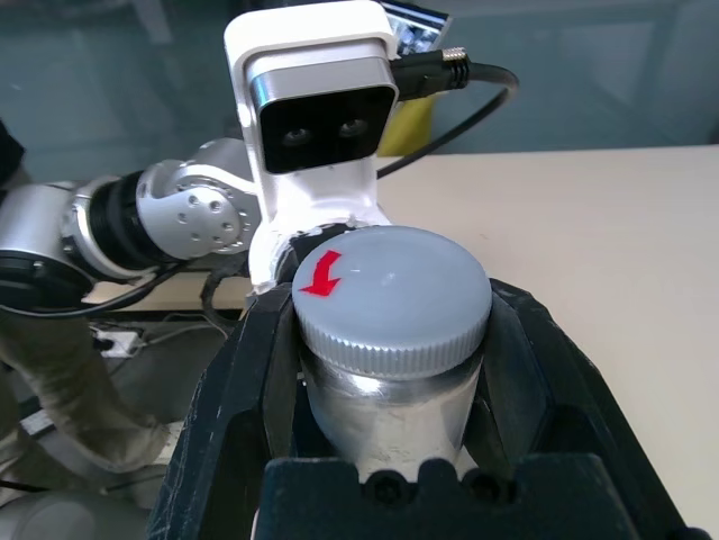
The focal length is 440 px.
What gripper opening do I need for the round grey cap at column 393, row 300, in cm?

approximately 5.1 cm

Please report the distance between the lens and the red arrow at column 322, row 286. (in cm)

approximately 11.9 cm

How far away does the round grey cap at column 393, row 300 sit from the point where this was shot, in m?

approximately 0.114 m

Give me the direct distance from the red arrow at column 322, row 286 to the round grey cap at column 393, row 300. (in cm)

approximately 2.0 cm

